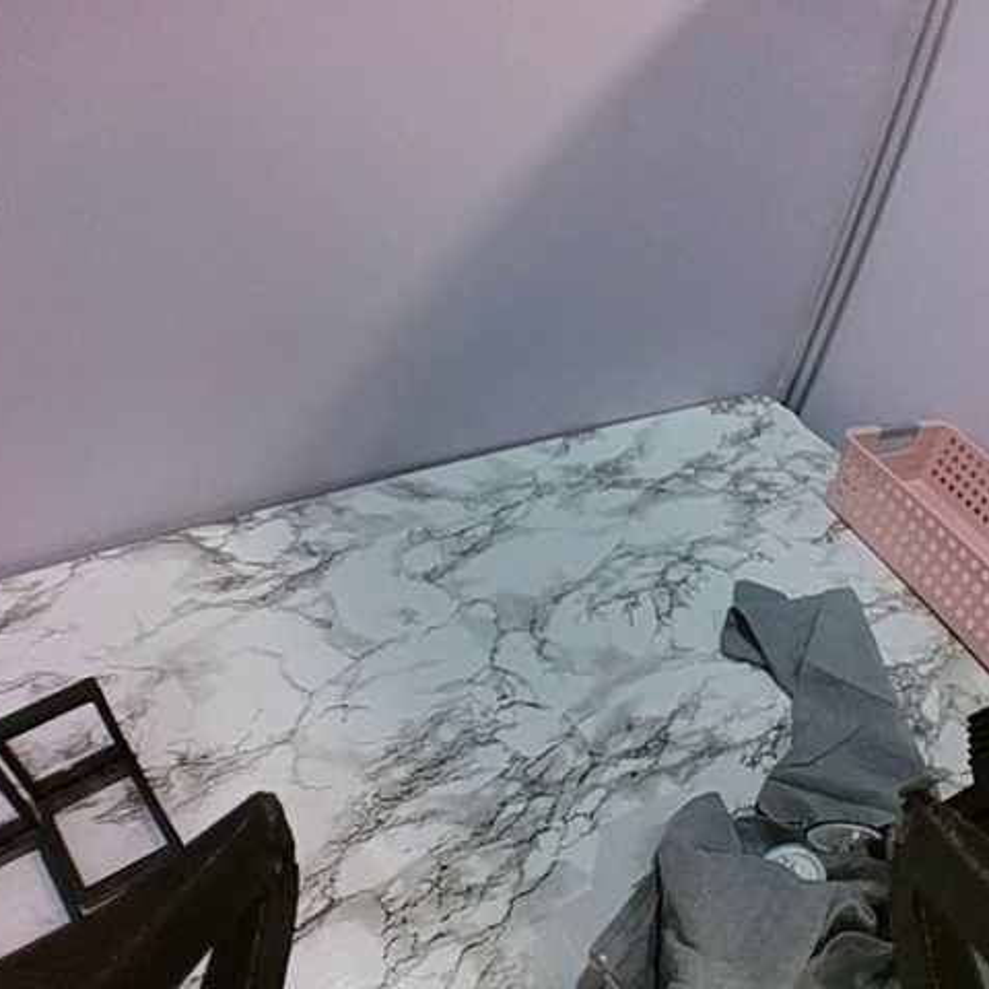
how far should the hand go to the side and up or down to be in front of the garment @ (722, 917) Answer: right: 2.3 inches, down: 8.0 inches
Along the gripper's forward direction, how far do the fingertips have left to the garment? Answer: around 4.0 inches
